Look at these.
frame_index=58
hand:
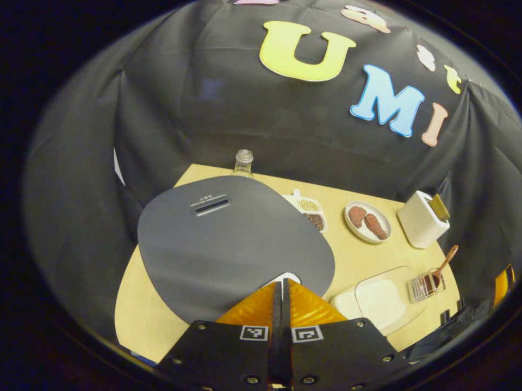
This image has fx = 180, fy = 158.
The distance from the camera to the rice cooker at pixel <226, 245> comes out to 190 mm.
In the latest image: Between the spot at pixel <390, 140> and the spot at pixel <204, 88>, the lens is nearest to the spot at pixel <204, 88>.
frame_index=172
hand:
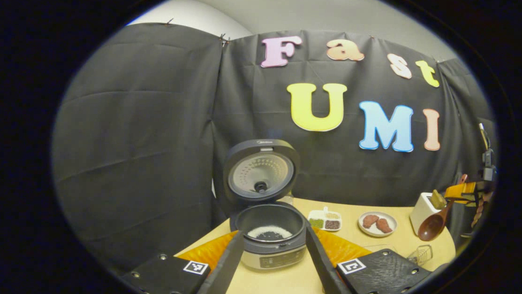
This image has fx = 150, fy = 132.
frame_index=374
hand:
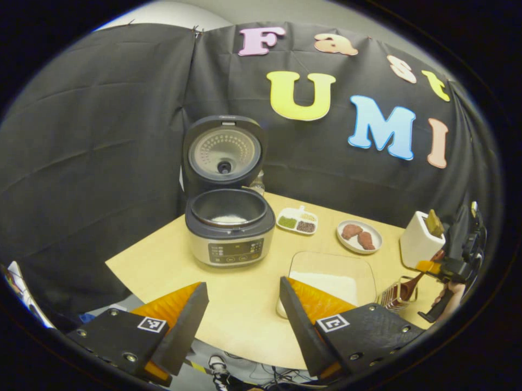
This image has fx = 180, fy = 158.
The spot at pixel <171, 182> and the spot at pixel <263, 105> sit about 753 mm from each other.
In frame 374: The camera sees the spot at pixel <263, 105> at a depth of 805 mm.
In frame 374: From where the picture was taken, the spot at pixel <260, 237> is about 395 mm away.
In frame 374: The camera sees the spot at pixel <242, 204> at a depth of 563 mm.
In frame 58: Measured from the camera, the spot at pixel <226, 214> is 225 mm away.
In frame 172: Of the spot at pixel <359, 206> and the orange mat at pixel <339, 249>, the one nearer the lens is the orange mat at pixel <339, 249>.
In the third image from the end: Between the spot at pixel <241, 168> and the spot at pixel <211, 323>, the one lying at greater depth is the spot at pixel <241, 168>.
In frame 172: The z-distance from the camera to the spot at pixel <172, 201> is 741 mm.
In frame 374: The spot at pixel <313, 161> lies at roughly 836 mm from the camera.
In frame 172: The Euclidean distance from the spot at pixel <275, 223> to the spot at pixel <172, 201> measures 652 mm.
